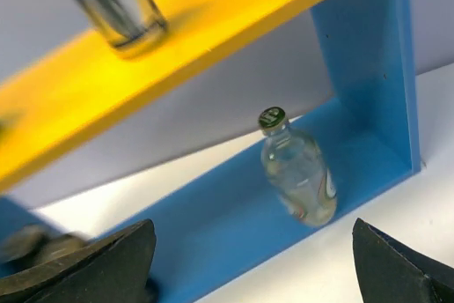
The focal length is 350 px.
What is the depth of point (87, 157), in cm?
62.6
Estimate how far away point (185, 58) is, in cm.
25.5
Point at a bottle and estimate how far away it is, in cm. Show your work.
Pixel: (290, 154)
Edge pixels: (267, 178), (321, 155)
Span in pixels = sqrt((321 - 267)**2 + (178 - 155)**2) = 59 px
Physical span ~ 6.2 cm
Distance = focal length * physical span / span in pixels = 350 * 6.2 / 59 = 36.8 cm
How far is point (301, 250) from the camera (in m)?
0.44
